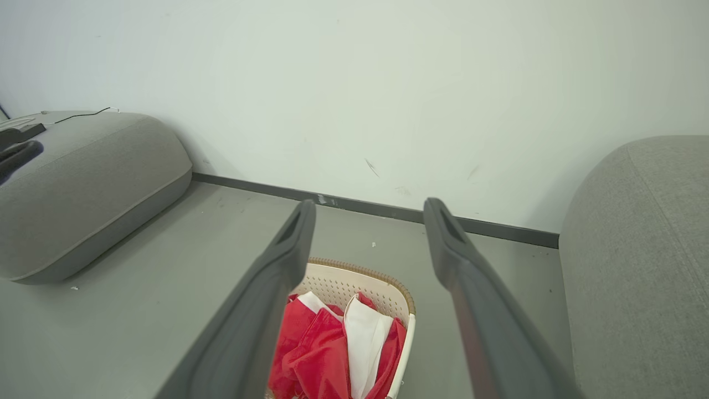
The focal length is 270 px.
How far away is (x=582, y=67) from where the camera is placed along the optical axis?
397mm

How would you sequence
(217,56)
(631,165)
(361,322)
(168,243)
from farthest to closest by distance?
(168,243) > (217,56) > (361,322) > (631,165)

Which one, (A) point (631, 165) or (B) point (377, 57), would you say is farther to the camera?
(B) point (377, 57)

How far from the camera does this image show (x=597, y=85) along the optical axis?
402 millimetres

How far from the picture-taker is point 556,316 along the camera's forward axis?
1.642 ft

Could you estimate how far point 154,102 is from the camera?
95.5 centimetres

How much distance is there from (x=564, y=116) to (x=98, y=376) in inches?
40.37

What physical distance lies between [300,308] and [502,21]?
0.580m

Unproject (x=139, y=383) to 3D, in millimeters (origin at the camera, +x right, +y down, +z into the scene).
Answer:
(-430, 365, 519)

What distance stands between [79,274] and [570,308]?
1.218 meters

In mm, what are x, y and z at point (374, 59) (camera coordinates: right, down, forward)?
(38, -276, 534)

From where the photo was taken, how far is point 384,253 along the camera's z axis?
2.265ft

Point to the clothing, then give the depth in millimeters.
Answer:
[332,348], 437 millimeters

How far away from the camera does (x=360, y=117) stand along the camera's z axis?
631 millimetres

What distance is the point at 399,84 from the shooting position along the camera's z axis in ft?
1.783

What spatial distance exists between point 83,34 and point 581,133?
1.475m

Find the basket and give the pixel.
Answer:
(355, 279)

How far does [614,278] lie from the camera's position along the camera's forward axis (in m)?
0.291

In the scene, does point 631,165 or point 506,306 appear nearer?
point 506,306
